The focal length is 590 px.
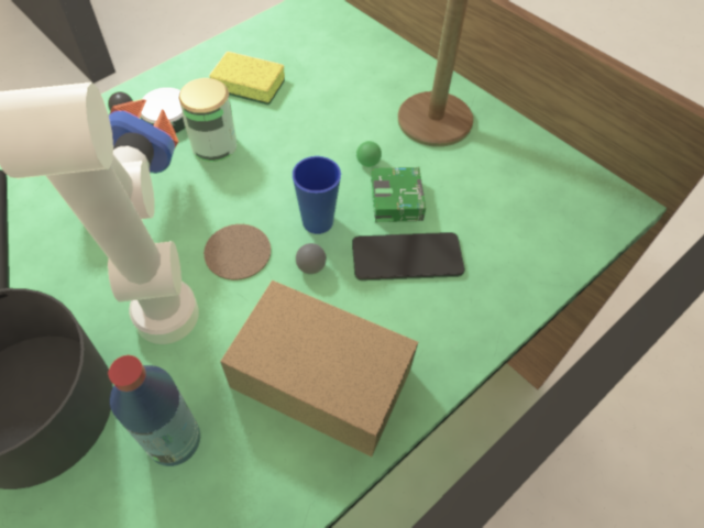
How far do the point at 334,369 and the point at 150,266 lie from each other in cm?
23.2

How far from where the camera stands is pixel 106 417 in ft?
2.27

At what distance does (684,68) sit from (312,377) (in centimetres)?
209.1

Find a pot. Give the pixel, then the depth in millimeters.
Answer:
(1, 378), 717 millimeters

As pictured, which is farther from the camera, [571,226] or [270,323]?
[571,226]

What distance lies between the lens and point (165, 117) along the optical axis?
84.2 cm

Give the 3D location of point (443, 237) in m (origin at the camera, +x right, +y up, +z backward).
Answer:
(0.130, 0.038, -0.855)

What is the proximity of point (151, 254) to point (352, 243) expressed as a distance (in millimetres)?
308

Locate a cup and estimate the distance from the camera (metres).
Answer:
(321, 201), 0.789 metres

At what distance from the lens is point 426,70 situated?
3.505 ft

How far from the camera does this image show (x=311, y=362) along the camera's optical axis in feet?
2.18

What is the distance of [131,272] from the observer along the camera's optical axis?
62.5 centimetres

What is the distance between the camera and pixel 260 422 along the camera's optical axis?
0.70 metres

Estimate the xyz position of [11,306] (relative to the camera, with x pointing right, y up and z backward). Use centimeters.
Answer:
(-40.6, -5.1, -68.6)

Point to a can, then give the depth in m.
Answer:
(208, 119), 0.857 m

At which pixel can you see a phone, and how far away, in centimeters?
[407,256], 83.4 centimeters

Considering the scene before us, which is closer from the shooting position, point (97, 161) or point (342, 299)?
point (97, 161)

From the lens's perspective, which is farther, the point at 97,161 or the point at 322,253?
the point at 322,253

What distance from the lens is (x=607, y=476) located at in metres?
1.36

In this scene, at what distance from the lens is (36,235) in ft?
2.77

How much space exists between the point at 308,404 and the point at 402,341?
0.13 metres
